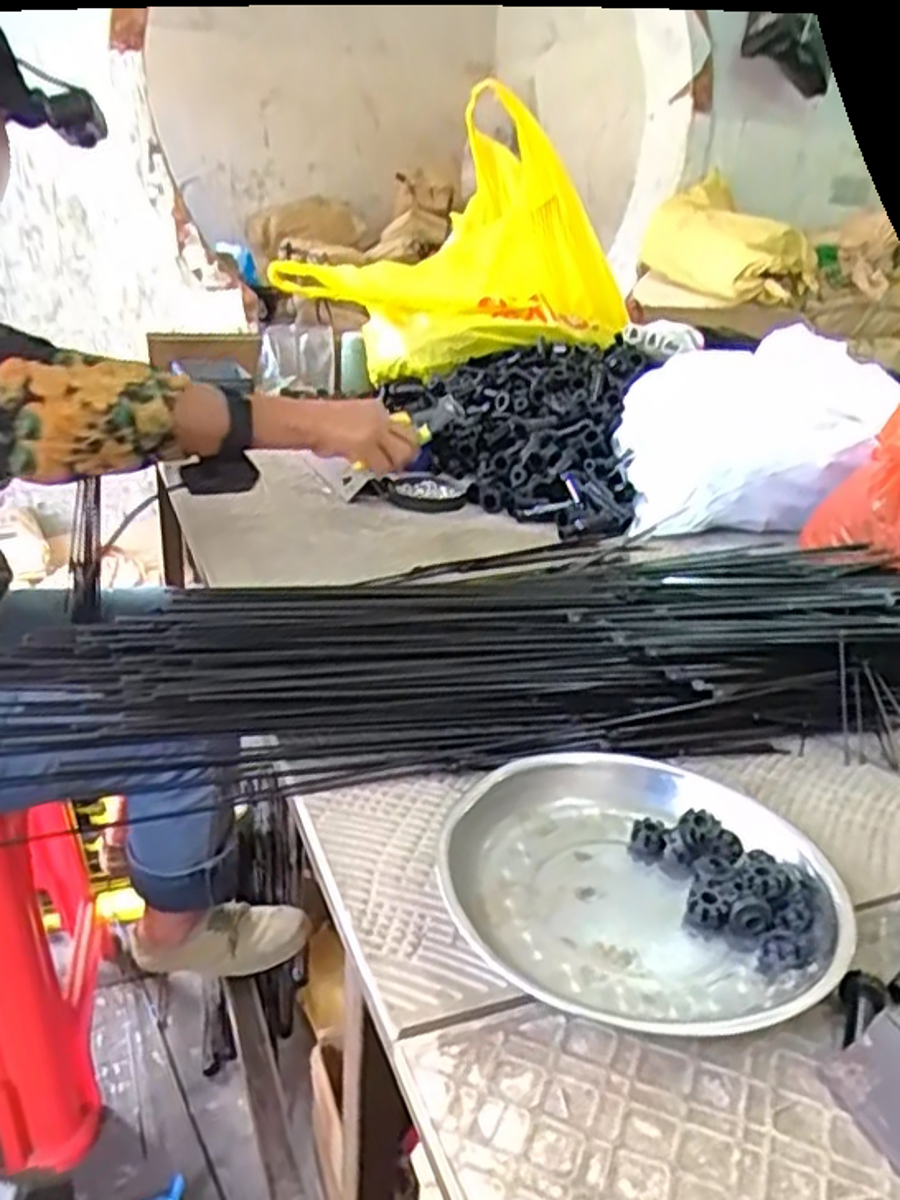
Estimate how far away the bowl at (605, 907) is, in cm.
46.3
